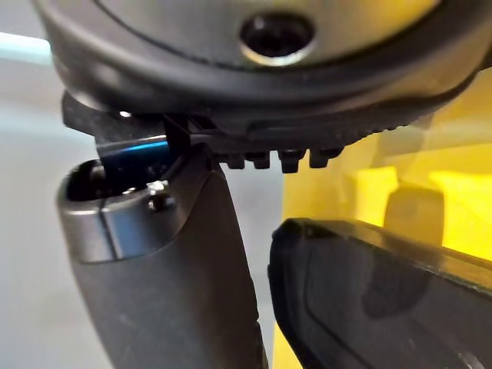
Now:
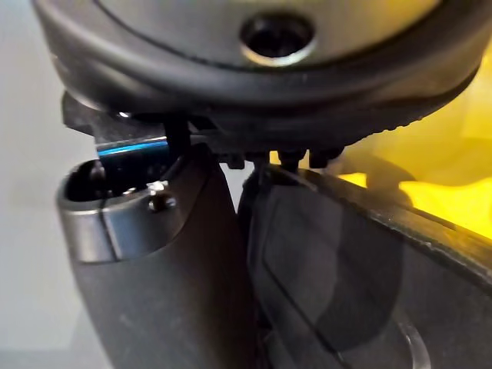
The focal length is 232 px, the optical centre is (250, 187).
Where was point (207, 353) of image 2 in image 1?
on the gripper
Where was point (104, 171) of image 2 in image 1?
on the gripper
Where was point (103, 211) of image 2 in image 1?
on the gripper
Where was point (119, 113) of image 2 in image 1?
on the gripper
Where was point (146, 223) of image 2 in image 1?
on the gripper
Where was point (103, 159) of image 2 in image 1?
on the gripper
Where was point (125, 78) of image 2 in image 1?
on the gripper
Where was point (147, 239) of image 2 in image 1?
on the gripper
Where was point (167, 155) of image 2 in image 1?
on the gripper
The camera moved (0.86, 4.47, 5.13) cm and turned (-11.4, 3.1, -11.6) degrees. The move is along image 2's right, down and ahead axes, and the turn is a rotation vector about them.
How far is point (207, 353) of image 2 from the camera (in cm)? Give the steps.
In image 1: it moves with the camera, so can't triangulate
Depth by eye ≈ 6.3 cm
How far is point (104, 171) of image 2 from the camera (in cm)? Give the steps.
In image 1: it moves with the camera, so can't triangulate
Depth by eye ≈ 6.4 cm
